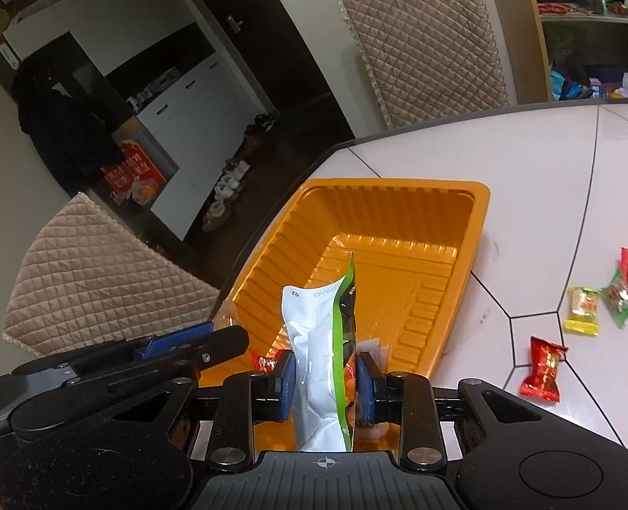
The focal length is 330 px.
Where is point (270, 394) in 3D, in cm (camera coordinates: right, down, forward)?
(-1.3, 4.2, 9.4)

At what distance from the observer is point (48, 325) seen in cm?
60.9

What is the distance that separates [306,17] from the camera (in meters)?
1.037

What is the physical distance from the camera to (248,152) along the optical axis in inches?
102.42

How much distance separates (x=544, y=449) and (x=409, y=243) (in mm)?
311

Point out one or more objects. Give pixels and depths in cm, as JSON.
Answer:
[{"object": "table", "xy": [550, 185], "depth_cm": 30.8}, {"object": "loose sweets", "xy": [613, 301], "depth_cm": 19.2}, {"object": "pouch", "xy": [322, 350], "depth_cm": 13.7}]

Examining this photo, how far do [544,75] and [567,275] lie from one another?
0.790 meters

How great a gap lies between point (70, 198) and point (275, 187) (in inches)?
53.70

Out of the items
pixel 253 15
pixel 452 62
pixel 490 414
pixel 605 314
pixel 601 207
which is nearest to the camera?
pixel 490 414

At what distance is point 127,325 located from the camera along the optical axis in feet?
2.582

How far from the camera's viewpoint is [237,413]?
0.071 m

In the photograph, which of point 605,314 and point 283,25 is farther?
point 283,25

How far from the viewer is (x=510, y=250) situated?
0.945ft

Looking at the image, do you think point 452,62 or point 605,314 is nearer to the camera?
point 605,314

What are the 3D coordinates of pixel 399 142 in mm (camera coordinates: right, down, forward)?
(131, -177, 489)

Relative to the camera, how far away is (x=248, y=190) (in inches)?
90.05

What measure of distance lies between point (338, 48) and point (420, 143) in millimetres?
923

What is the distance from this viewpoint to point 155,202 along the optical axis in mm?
1930
